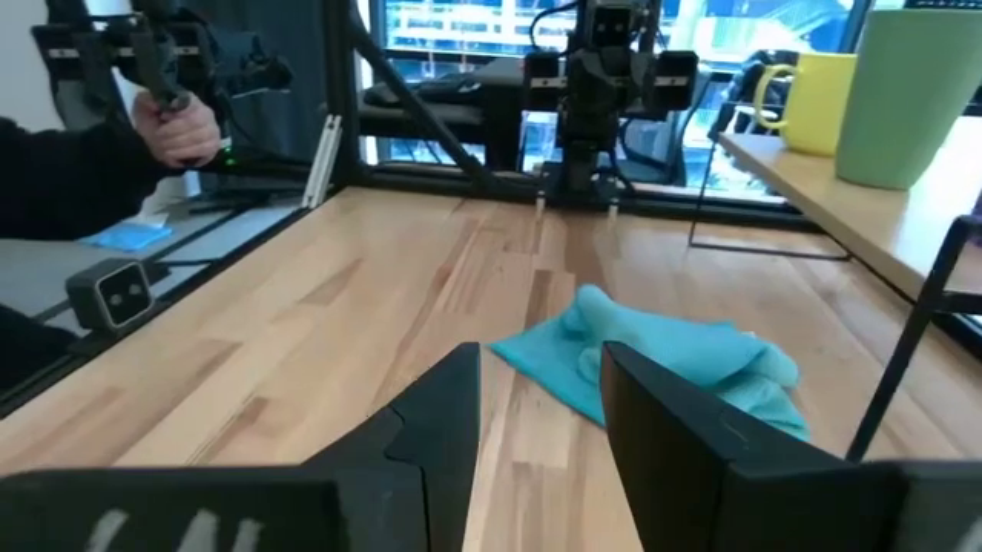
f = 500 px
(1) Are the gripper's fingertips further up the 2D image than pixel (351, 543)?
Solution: Yes.
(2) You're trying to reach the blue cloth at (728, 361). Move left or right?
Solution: My answer: right.
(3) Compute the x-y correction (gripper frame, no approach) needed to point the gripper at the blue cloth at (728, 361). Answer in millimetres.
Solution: Shift 142 mm to the right and 113 mm down.
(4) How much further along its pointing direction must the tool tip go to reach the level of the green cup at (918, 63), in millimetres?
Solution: 278 mm forward.
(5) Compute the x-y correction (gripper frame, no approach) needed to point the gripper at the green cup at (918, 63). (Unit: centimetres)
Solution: To center the green cup at (918, 63) on the tool axis, the gripper moves 28.0 cm to the right and 7.5 cm up.
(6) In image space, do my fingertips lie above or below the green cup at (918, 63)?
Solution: The fingertips appear below the green cup at (918, 63) in the 2D image.
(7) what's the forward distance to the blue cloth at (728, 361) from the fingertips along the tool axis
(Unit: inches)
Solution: Approximately 7.7 in.
